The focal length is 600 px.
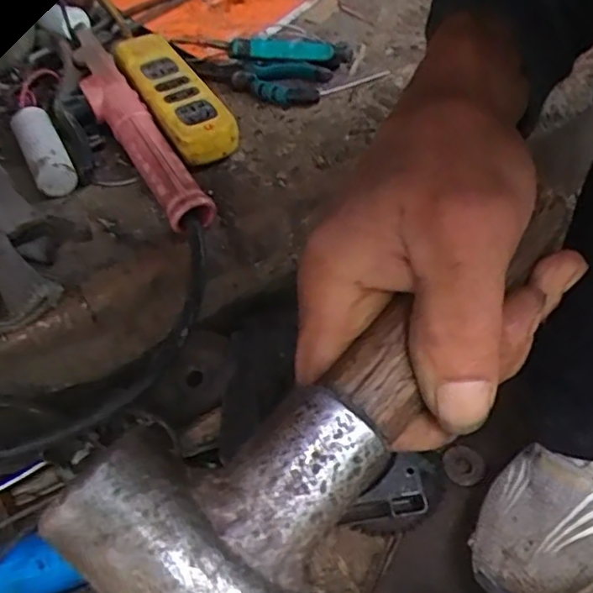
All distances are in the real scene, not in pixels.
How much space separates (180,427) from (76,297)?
143 mm

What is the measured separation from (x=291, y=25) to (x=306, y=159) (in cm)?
24.3

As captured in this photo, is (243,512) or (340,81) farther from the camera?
(340,81)

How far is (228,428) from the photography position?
19.13 inches

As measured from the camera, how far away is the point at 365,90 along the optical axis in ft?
2.00

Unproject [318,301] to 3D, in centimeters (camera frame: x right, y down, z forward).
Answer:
(0.7, 0.1, 19.3)

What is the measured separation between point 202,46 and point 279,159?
209 mm

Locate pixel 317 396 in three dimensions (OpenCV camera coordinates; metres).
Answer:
(0.006, 0.030, 0.180)

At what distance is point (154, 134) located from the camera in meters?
0.55

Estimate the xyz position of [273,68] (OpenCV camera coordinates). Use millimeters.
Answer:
(-24, -239, 631)

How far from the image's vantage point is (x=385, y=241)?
0.609ft

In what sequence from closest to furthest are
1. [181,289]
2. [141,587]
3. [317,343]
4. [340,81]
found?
[141,587] < [317,343] < [181,289] < [340,81]

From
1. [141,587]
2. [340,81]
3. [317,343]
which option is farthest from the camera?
[340,81]

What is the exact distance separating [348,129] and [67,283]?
0.954 ft

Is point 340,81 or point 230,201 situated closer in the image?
point 230,201

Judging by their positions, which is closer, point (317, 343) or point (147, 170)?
point (317, 343)

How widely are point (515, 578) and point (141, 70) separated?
0.55 m

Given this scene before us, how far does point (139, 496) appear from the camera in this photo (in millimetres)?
158

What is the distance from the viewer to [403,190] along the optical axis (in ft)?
0.61

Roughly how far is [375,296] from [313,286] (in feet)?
0.07

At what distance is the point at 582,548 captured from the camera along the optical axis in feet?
1.31

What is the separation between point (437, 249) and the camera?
17.6 centimetres

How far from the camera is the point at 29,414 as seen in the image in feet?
1.46
